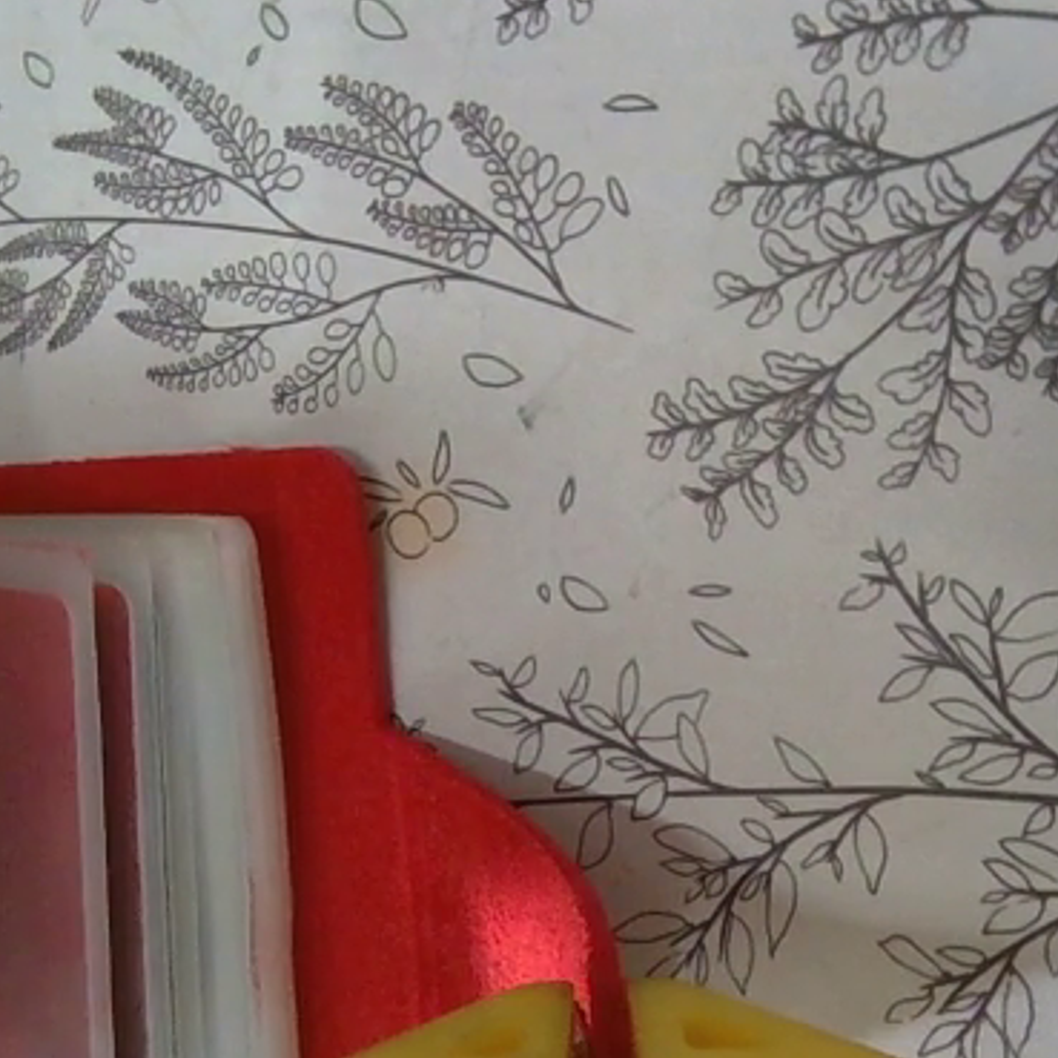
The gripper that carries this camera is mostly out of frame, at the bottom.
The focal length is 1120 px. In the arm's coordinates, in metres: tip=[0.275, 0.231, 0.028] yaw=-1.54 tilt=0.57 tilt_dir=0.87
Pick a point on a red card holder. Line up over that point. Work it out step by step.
Red card holder: pixel (437, 898)
Going straight down, the gripper lands at: (672, 967)
Error right in the image: about -0.024 m
Error up in the image: about 0.005 m
Image right, in the arm's axes = (cos(yaw), sin(yaw)) = (cos(-1.54), sin(-1.54)) = (0.031, -1.000)
Image up, in the arm's axes = (-sin(yaw), cos(yaw)) = (1.000, 0.031)
Move = error right * image right + error up * image up = -0.024 * (0.031, -1.000) + 0.005 * (1.000, 0.031) = (0.004, 0.024) m
New position = tip + move = (0.275, 0.231) + (0.004, 0.024) = (0.279, 0.255) m
Length of the move = sqrt(0.004^2 + 0.024^2) = 0.024 m
Lined up to begin with (within 0.02 m)? 0.024 >= 0.02, so no
